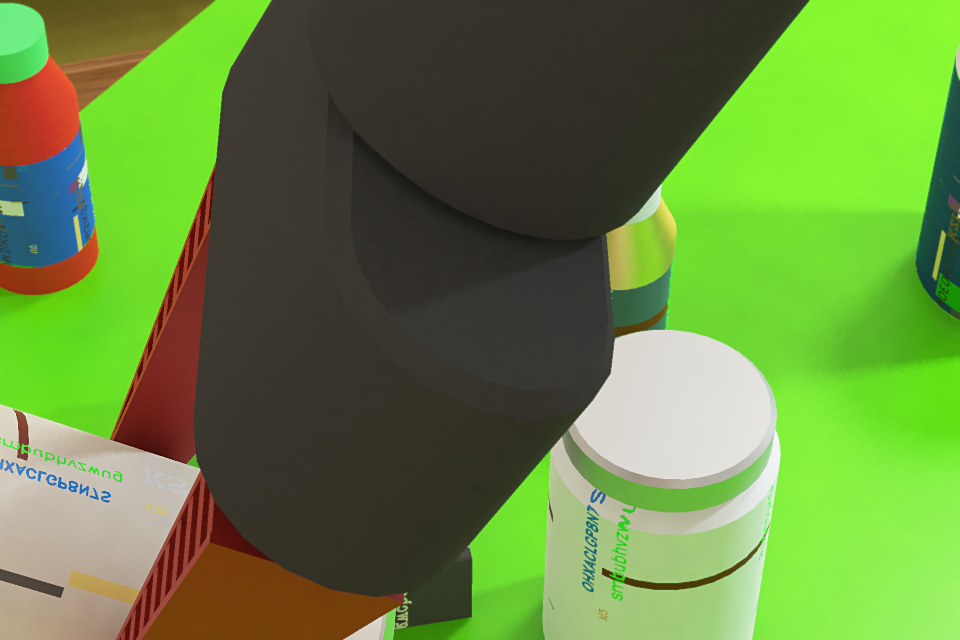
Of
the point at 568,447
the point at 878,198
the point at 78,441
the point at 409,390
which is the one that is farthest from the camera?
the point at 878,198

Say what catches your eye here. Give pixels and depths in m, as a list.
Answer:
- jar (663, 497): 0.699 m

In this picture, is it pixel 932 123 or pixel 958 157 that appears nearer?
pixel 958 157

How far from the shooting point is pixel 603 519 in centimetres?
71.1

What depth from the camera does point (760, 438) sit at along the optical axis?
0.707 metres

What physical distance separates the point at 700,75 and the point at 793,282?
0.552 meters

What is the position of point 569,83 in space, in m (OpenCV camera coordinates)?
(0.014, -0.038, 0.372)

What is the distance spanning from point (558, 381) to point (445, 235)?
0.105 feet

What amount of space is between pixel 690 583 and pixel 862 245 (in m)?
0.254

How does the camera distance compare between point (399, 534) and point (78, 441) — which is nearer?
point (399, 534)

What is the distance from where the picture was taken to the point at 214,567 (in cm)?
42.0

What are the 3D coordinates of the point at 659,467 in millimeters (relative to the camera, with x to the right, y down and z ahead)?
(54, 44, 699)

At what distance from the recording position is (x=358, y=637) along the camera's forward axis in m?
0.514

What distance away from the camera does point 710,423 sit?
0.711 m

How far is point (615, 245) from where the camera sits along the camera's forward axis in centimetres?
82.8

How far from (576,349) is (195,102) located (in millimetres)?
626

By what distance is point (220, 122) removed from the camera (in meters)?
0.470

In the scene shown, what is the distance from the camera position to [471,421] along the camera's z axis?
0.375 metres
